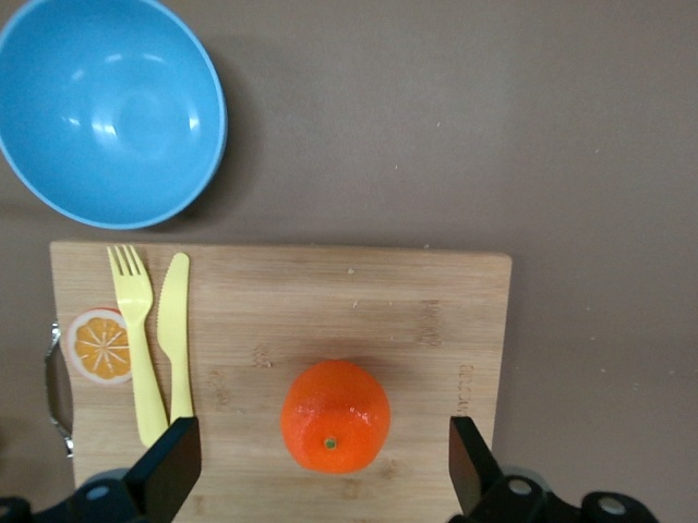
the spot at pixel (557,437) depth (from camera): 341 millimeters
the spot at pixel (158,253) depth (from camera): 298 millimeters
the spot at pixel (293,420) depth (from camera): 271 millimeters
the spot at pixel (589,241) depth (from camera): 312 millimeters
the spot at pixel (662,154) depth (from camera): 300 millimeters
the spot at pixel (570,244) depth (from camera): 312 millimeters
